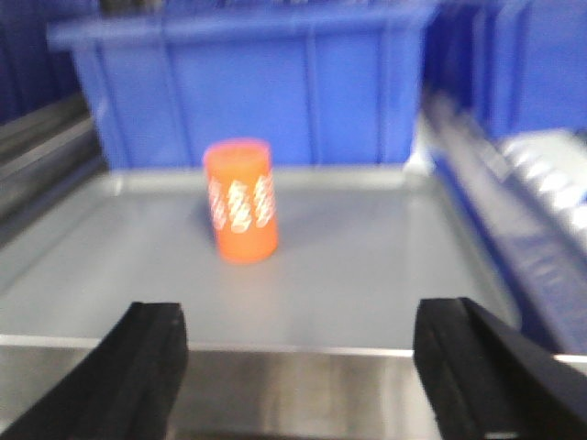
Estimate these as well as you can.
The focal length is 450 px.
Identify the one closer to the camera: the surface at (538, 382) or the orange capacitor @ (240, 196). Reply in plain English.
The surface at (538, 382).
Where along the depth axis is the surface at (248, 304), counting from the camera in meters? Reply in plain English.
It's 0.308 m away.
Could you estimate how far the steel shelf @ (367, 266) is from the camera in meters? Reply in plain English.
0.334 m or so.
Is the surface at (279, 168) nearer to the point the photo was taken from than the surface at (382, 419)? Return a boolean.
false
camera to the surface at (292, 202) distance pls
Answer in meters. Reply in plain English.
I'd estimate 0.432 m.
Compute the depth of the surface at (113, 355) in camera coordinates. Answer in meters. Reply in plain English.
Estimated at 0.089 m.
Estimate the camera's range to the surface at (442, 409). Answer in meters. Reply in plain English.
Depth: 0.090 m.
